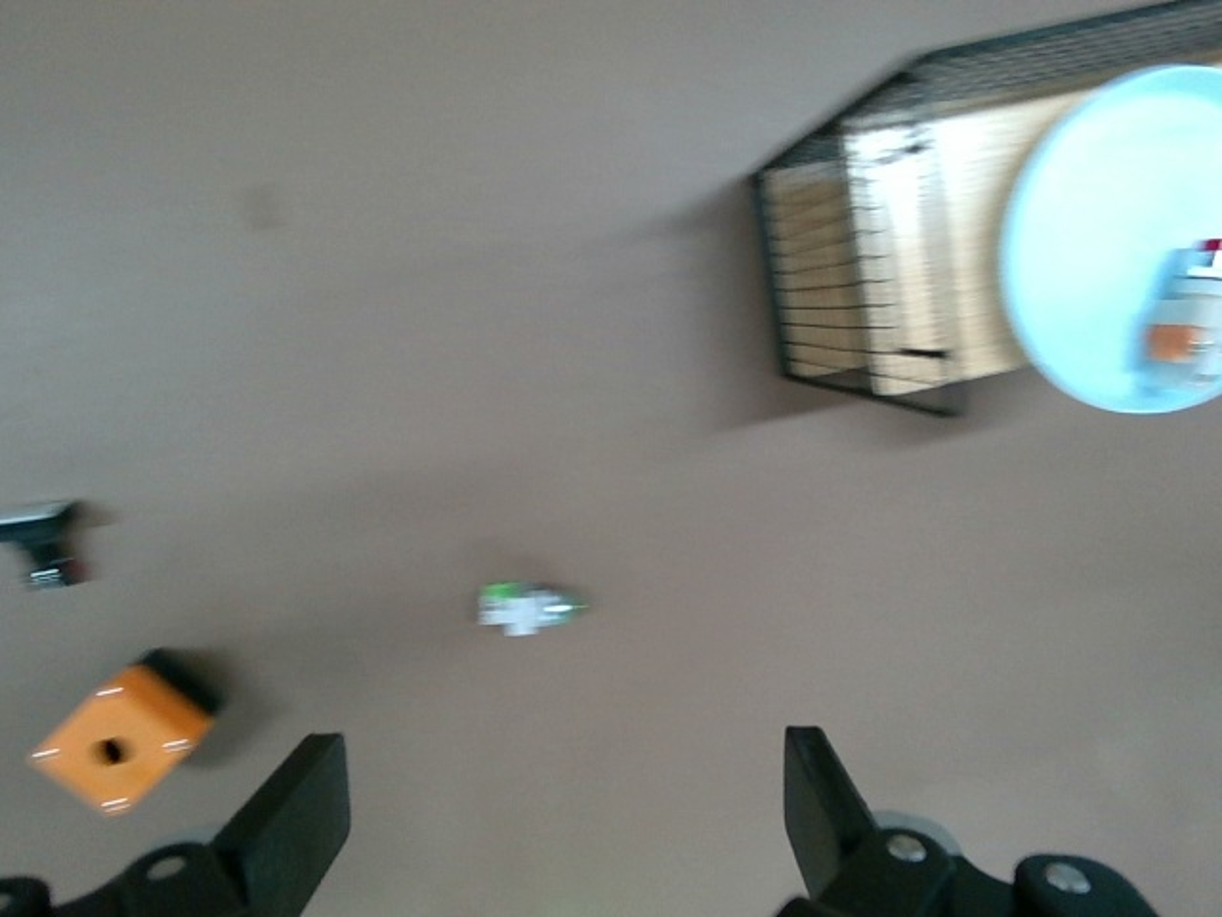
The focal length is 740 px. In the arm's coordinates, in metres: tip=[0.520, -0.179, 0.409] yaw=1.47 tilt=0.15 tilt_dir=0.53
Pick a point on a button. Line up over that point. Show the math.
Button: pixel (1180, 327)
Where the gripper would land: (554, 435)
Gap right in the image ≈ 0.350 m
Gap up in the image ≈ 0.080 m
Image right, in the arm's axes = (cos(yaw), sin(yaw)) = (cos(1.47), sin(1.47)) = (0.101, 0.995)
Image up, in the arm's axes = (-sin(yaw), cos(yaw)) = (-0.995, 0.101)
Move = gap right × image right + gap up × image up = 0.350 × (0.101, 0.995) + 0.080 × (-0.995, 0.101) = (-0.044, 0.356) m
Goal = tip + move = (0.520, -0.179) + (-0.044, 0.356) = (0.476, 0.177) m
Distance to move = √((-0.044)² + 0.356²) = 0.359 m
Lined up before moving (within 0.02 m)? 0.359 ≥ 0.02, so no
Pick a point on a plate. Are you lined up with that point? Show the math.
Plate: pixel (1096, 247)
Where the gripper would land: (554, 435)
Gap right in the image ≈ 0.307 m
Gap up in the image ≈ 0.125 m
Image right, in the arm's axes = (cos(yaw), sin(yaw)) = (cos(1.47), sin(1.47)) = (0.101, 0.995)
Image up, in the arm's axes = (-sin(yaw), cos(yaw)) = (-0.995, 0.101)
Move = gap right × image right + gap up × image up = 0.307 × (0.101, 0.995) + 0.125 × (-0.995, 0.101) = (-0.093, 0.318) m
Goal = tip + move = (0.520, -0.179) + (-0.093, 0.318) = (0.427, 0.139) m
Distance to move = √((-0.093)² + 0.318²) = 0.331 m
Lined up (within 0.02 m)? 0.331 ≥ 0.02, so no
